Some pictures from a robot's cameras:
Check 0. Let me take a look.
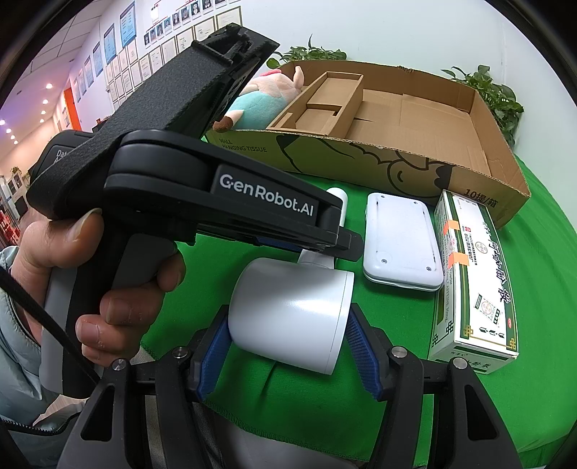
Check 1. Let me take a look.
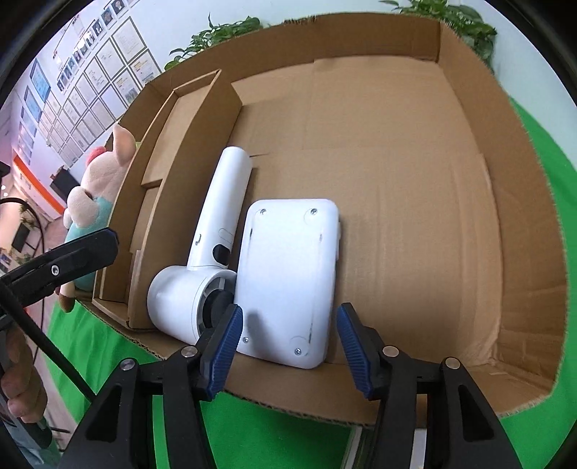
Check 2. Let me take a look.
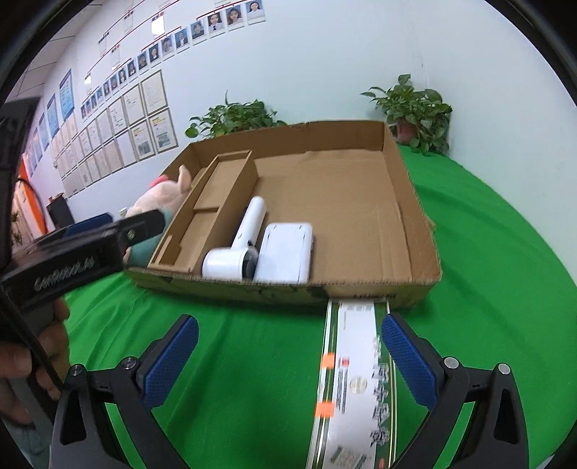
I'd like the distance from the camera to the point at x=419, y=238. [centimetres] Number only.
22.1

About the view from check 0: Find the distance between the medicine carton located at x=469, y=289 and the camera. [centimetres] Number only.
10.4

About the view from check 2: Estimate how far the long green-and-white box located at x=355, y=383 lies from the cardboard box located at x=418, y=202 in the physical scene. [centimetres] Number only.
20.6

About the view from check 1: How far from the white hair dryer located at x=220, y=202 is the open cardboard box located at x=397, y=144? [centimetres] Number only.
14.0

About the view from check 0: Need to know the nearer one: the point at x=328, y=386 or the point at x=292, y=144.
point at x=328, y=386

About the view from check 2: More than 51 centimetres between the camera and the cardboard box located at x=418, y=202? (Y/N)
N

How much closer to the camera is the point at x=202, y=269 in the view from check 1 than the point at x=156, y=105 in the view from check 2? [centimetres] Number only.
98.5

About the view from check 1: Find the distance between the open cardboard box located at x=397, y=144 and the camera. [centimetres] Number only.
14.3

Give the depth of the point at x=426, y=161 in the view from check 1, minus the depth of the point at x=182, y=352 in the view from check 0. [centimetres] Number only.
5.7

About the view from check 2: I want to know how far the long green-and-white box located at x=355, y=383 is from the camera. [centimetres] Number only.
14.8

